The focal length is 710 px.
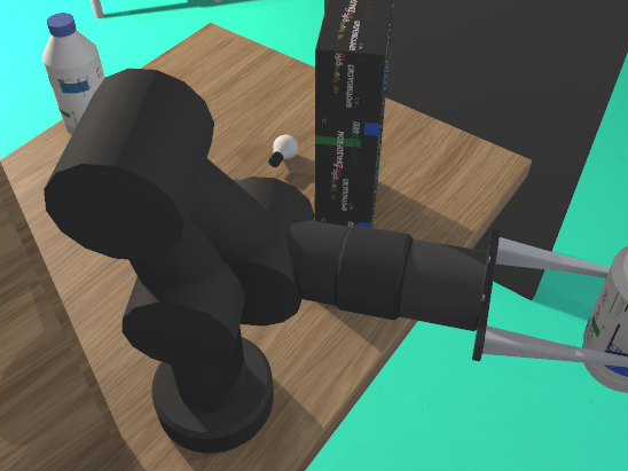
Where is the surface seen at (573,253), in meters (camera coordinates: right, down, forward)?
(0.583, 0.041, 1.582)

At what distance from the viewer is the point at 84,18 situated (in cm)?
222.6

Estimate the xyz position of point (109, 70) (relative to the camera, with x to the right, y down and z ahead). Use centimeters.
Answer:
(-59.3, -47.9, 204.3)

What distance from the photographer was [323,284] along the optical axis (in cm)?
51.6

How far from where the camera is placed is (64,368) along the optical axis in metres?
0.513

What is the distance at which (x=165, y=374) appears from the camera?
623 millimetres

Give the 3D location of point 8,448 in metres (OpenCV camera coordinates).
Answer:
(-0.221, 0.154, 0.517)

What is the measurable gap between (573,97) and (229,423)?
822 millimetres

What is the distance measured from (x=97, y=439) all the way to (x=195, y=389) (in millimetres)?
100

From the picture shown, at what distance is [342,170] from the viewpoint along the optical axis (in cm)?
57.8

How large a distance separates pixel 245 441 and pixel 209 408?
4.8 centimetres

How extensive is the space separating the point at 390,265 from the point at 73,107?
1.708 feet

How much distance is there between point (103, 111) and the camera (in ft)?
1.328

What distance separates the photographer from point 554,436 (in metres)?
1.294

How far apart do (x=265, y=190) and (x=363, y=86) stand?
0.359 feet

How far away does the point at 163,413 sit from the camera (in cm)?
59.9

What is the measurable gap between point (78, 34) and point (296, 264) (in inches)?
18.36

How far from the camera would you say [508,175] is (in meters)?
0.840
